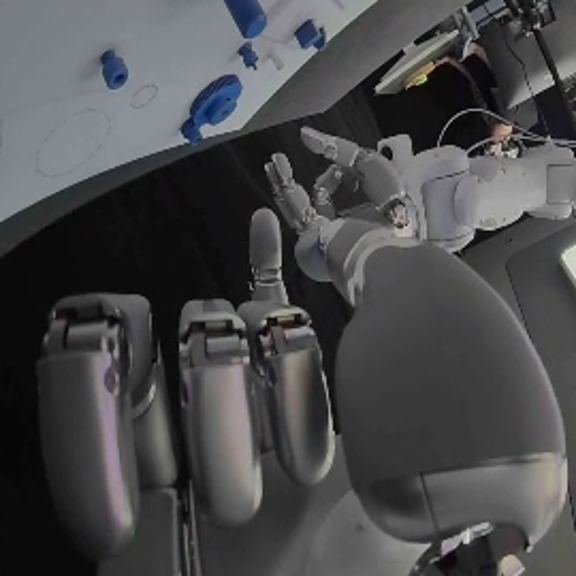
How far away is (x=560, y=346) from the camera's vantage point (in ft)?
5.00

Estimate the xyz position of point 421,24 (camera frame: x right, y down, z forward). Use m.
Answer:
(0.284, -0.482, 0.489)

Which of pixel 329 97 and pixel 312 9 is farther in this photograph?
pixel 329 97

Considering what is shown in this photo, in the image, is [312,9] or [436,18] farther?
[436,18]

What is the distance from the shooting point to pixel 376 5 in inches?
12.01

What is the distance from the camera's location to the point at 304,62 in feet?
1.18

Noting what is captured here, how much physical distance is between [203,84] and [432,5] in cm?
48.2

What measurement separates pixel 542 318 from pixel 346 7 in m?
2.56

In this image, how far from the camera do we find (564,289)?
5.523ft

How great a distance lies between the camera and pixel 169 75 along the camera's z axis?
19.1 cm

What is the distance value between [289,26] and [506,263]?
298.2cm

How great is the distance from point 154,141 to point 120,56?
0.15 meters

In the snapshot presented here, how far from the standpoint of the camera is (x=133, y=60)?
0.468ft

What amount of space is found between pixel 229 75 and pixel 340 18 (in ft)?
0.49

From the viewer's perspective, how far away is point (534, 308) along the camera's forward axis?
6.089ft

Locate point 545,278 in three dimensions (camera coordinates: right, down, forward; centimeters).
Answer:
(229.6, -4.4, 189.2)

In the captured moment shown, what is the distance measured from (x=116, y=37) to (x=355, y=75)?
0.64 m

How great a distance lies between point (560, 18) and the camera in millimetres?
749

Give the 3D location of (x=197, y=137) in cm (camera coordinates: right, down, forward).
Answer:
(-10.4, -13.2, 29.7)

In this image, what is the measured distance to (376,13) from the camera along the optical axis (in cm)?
33.5
